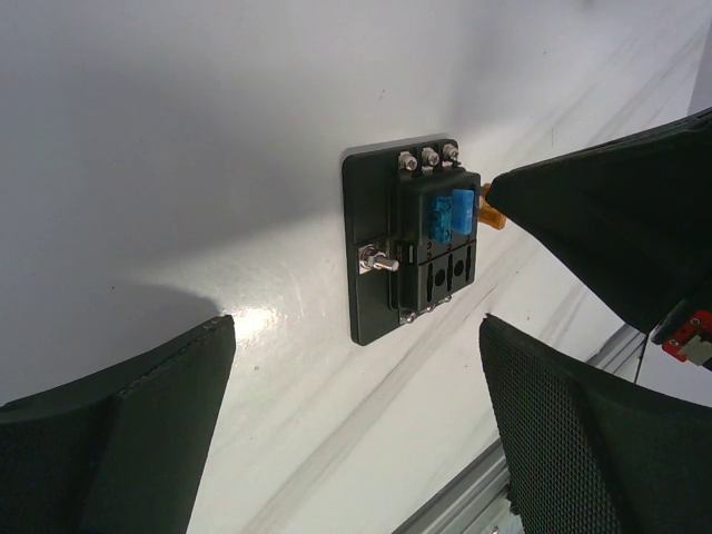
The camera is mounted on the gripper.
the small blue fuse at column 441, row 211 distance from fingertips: 6.4 cm
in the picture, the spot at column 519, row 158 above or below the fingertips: above
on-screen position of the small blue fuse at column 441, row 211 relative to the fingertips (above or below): above
